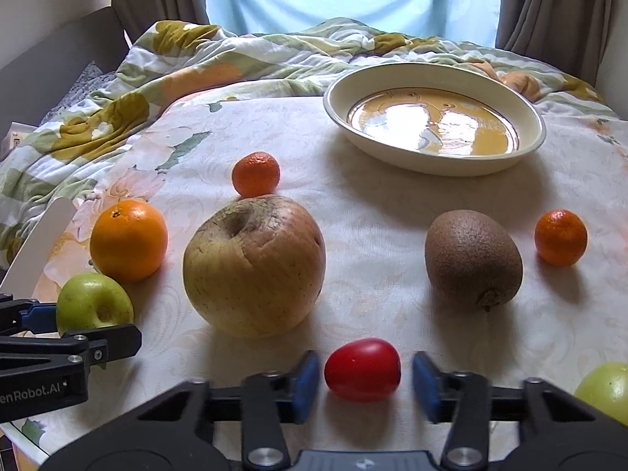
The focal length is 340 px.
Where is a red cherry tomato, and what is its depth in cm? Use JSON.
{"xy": [360, 371], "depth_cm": 14.1}
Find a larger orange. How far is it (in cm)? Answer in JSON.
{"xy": [128, 242], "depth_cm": 16.8}
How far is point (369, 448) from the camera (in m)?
0.140
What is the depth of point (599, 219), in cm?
22.5
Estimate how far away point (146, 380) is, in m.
0.156
